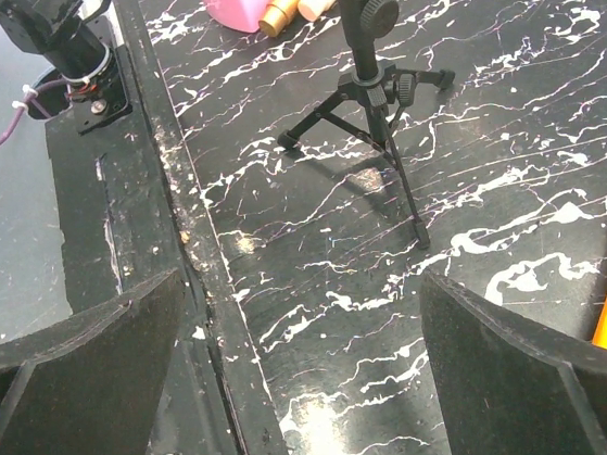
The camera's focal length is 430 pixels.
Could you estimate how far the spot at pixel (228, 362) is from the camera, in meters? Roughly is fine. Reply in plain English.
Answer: It's roughly 0.33 m from the lens.
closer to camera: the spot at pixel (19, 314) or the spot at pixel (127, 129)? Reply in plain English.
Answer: It's the spot at pixel (19, 314).
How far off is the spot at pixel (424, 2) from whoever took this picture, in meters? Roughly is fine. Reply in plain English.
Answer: The spot at pixel (424, 2) sits about 0.43 m away.
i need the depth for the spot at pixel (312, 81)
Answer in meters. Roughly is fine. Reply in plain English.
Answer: 0.43 m.
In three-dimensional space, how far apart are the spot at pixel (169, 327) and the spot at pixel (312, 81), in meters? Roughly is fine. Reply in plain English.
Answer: Just about 0.35 m.
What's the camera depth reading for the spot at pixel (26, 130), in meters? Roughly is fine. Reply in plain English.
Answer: About 0.52 m from the camera.
